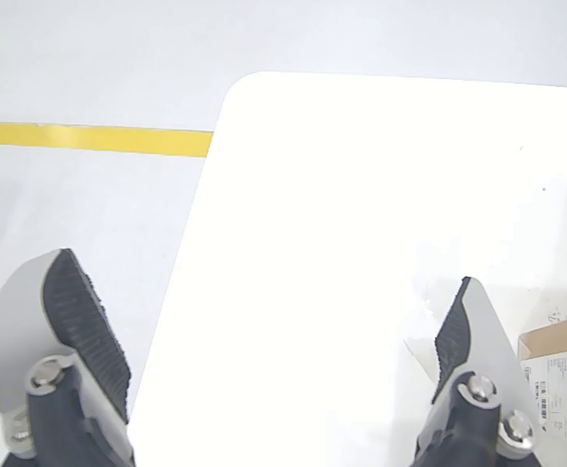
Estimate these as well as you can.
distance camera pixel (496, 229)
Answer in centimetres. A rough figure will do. 40 cm.
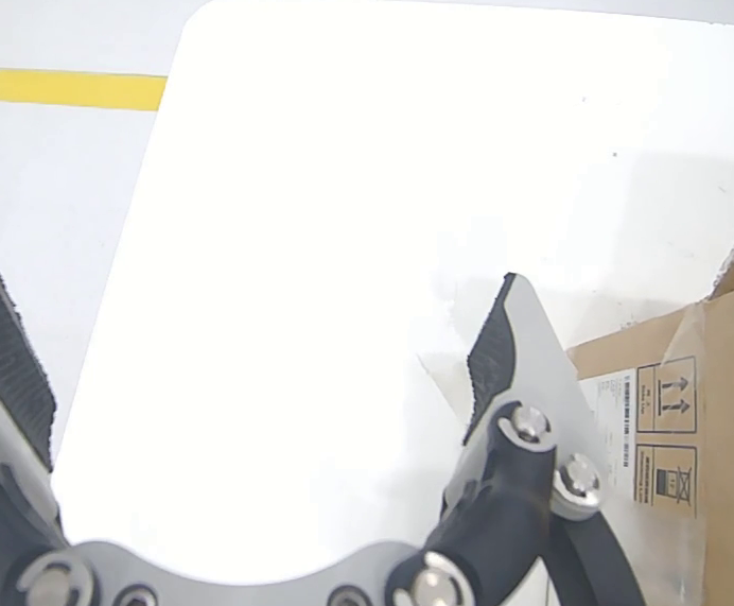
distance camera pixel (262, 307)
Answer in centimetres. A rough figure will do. 40 cm.
